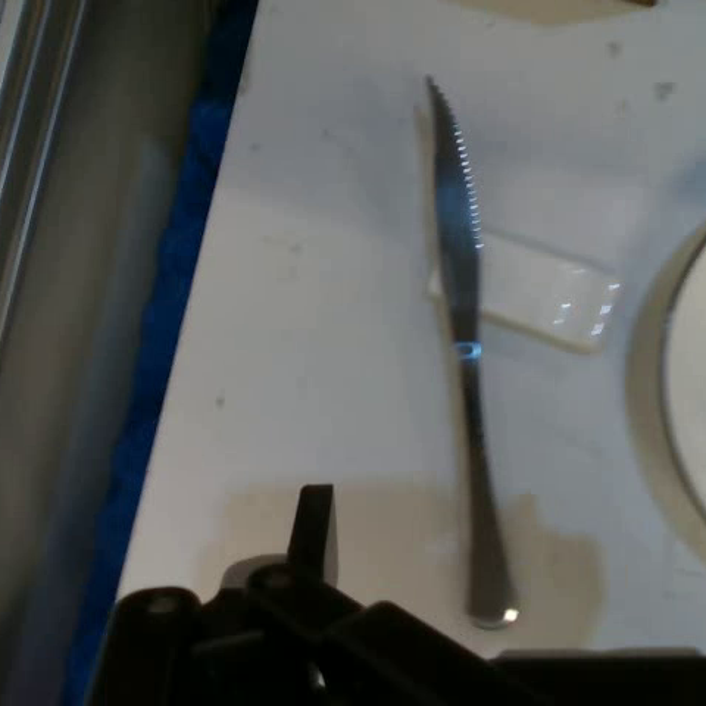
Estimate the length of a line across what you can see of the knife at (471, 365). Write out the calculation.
Real size ≈ 21.7 cm
Edges: (450, 109), (493, 626)
Apparent size = sqrt((493 - 450)^2 + (626 - 109)^2) = 519 px
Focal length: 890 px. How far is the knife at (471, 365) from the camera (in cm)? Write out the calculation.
Distance from the camera = focal length * real size / apparent size = 890 * 21.7 / 519 = 37.2 cm
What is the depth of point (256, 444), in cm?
39.1
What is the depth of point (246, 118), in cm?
40.6
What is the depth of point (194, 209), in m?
0.647
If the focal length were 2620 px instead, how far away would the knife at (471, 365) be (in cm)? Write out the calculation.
Distance from the camera = focal length * real size / apparent size = 2620 * 21.7 / 519 = 109.5 cm
